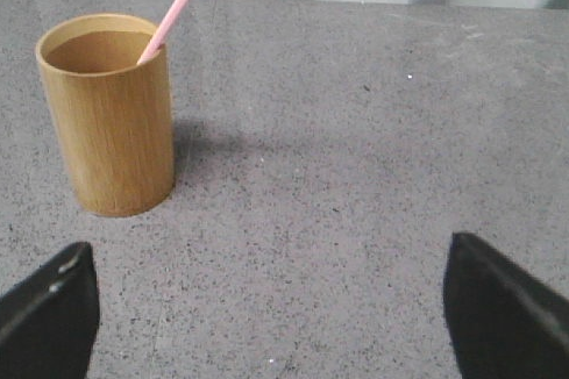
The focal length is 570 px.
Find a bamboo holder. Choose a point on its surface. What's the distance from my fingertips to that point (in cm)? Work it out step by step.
Where the fingertips would meet: at (284, 280), depth ~ 11.7 cm
Bamboo holder: at (108, 102), depth ~ 35.9 cm
Forward = object depth - fingertip depth = 35.9 - 11.7 = 24.2 cm
Right of the fingertips ~ -10.4 cm
Down from the fingertips ~ -4.5 cm
Distance = sqrt(forward**2 + right**2 + down**2) = sqrt(24.2**2 + (-10.4)**2 + (-4.5)**2) = 26.7 cm
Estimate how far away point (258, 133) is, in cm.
51.4
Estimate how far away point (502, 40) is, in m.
0.67
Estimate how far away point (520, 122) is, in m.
0.54
